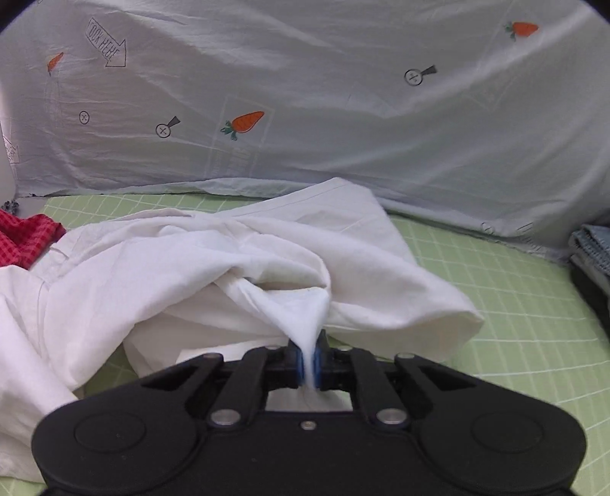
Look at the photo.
### How much distance separates the camera from the spot at (357, 28) (cm)? No need to be exact. Say it as you would aloud.
twenty-nine centimetres

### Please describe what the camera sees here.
A black gripper is at the bottom of the view, with a crumpled white cloth at its fingers. The cloth lies on a green surface with a grid of pale lines. Behind it hangs a pale sheet printed with carrots and other small pictures, and other fabrics are partly visible at the sides.

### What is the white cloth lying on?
The white cloth is lying on a green surface with a grid of pale lines.

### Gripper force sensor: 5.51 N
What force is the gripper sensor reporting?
The gripper force sensor is reporting 5.51 N.

### Distance of the pale grey sheet @ (343, 115) from camera < 90 centimetres? (yes/no)
yes

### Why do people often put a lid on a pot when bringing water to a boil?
A lid keeps heat in, so the water boils sooner.

### Which sits further from the lens, the spot at (378, 389) or the spot at (126, 140)?
the spot at (126, 140)

### Along the viewing direction, how far away is the spot at (264, 184) (cm)? No need to be exact. Say it as you would aloud.
forty-four centimetres

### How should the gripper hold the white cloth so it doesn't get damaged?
Grip gently and avoid tugging.

